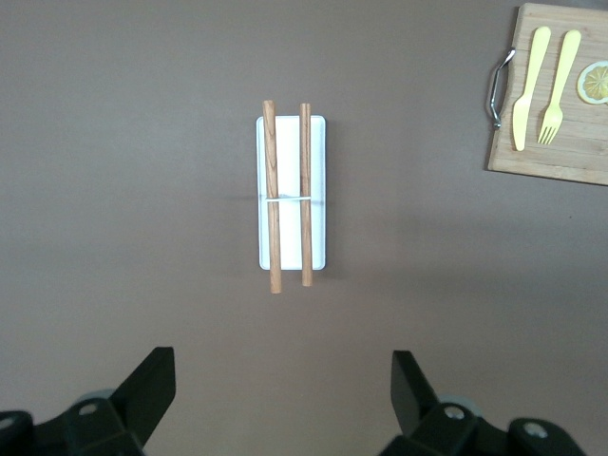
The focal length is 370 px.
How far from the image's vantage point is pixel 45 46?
56.6 centimetres

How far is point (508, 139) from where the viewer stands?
1.809 ft

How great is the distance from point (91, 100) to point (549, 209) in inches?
29.27

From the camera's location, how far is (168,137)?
58.1 cm

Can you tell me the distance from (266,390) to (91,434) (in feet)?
1.921

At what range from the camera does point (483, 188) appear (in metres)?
0.576

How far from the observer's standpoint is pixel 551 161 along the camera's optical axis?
555 millimetres

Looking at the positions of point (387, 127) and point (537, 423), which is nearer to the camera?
point (537, 423)

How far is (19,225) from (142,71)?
33.0 centimetres

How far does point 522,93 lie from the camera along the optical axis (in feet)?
1.776

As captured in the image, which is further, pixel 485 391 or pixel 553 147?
pixel 485 391

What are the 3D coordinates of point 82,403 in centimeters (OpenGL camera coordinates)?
(-6.6, -5.1, -10.8)

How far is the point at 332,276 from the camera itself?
60.5 centimetres

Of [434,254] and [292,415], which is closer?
[434,254]

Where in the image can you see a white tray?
(292, 192)

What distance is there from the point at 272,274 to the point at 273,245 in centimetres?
3.8

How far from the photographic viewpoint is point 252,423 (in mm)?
648

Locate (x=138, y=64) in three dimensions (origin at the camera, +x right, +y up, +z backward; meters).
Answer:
(-0.262, 0.260, -0.566)
